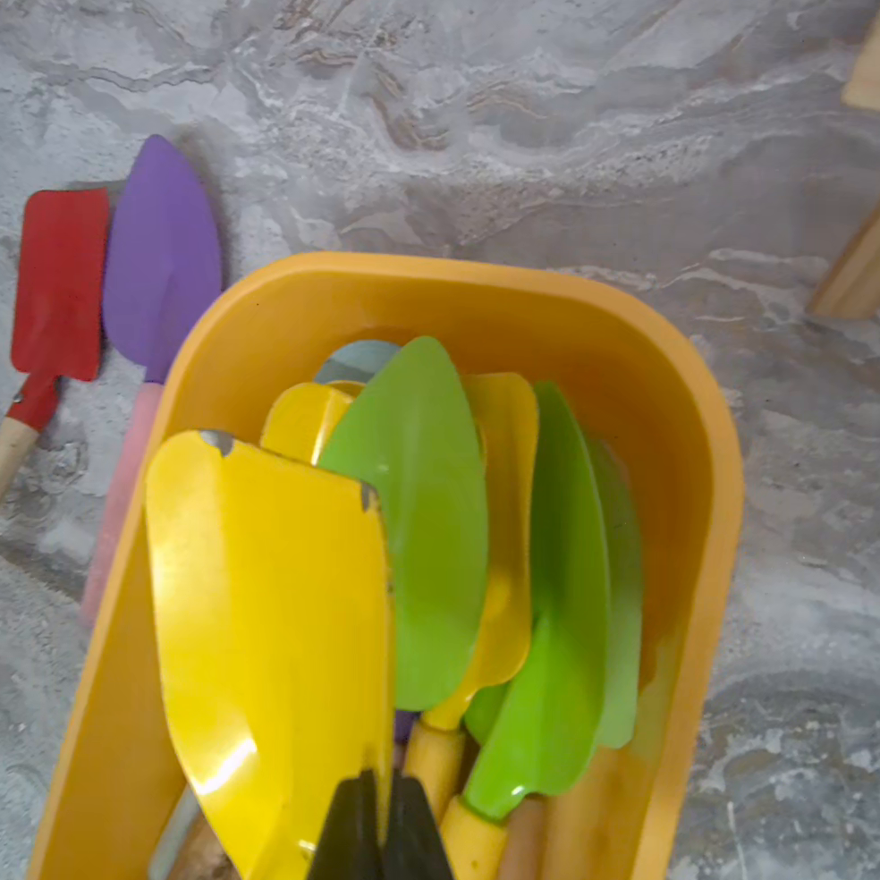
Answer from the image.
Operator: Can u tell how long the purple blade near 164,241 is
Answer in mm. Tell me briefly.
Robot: Estimated 102 millimetres.
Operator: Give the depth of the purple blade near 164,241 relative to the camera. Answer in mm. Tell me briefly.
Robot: 282 millimetres, roughly.
